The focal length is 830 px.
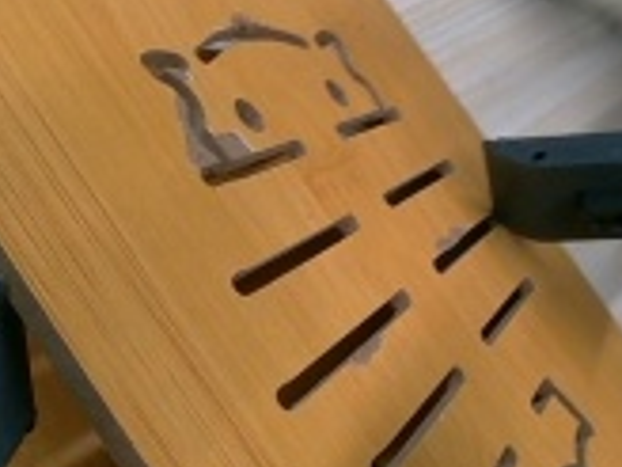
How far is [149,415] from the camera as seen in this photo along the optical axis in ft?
0.300

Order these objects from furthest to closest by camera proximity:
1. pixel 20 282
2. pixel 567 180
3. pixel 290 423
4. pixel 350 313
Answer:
pixel 567 180, pixel 350 313, pixel 290 423, pixel 20 282

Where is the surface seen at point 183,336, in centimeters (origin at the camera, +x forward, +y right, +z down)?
(10.1, -1.6, 1.3)

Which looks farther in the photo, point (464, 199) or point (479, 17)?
point (479, 17)

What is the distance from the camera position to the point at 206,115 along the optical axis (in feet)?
0.409

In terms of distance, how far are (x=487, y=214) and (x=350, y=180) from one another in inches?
1.67

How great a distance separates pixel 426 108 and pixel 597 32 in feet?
0.322

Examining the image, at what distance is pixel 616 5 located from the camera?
259 millimetres

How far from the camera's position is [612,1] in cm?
25.8

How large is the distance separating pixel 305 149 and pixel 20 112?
5.8 cm

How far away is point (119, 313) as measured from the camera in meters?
0.096

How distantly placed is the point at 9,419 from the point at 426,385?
0.067m

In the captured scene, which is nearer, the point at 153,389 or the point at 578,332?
the point at 153,389

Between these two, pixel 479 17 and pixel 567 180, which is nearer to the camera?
pixel 567 180

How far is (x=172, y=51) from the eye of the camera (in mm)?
121

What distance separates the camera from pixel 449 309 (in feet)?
0.477

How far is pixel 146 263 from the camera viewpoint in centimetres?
10.2

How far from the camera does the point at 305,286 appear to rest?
0.398 feet

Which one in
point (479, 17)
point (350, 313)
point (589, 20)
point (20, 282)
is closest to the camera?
point (20, 282)

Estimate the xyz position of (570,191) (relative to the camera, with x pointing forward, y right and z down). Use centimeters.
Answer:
(16.1, 5.1, -0.8)

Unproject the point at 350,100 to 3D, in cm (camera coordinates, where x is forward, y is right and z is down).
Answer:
(15.8, 0.8, -2.5)

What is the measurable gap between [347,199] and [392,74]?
0.154 feet
